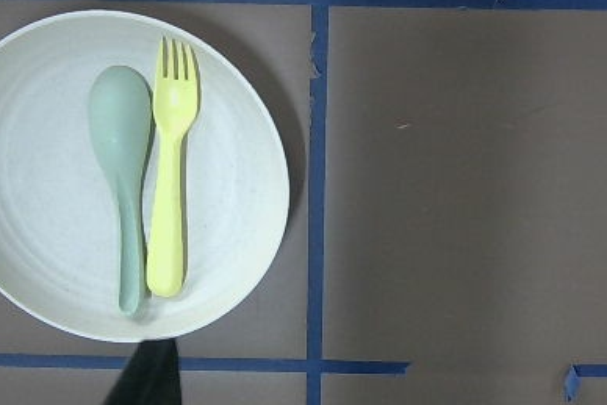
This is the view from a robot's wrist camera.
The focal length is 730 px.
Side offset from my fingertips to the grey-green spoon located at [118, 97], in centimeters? 14.8 centimeters to the left
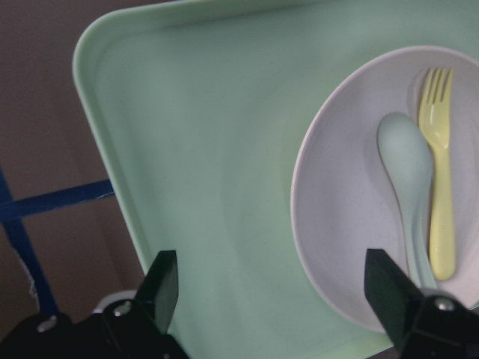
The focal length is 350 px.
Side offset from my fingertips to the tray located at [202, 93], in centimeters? 4.0 centimeters to the left
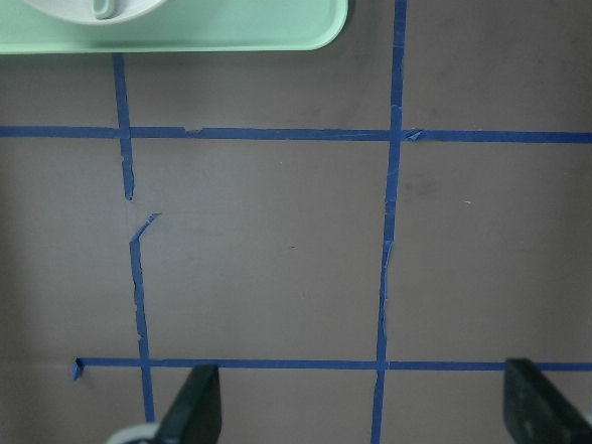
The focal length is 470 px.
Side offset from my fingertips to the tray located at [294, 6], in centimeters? 3.9 centimeters to the left
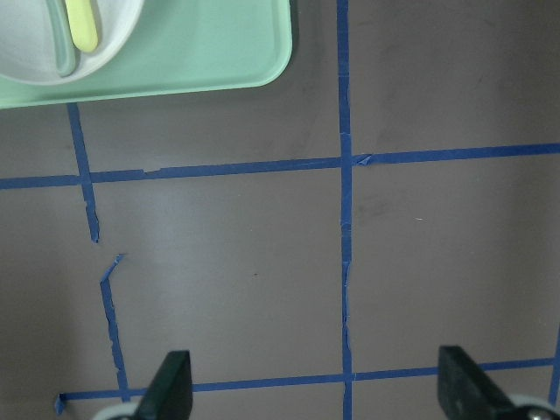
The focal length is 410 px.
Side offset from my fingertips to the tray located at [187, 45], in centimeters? 9.4 centimeters to the left
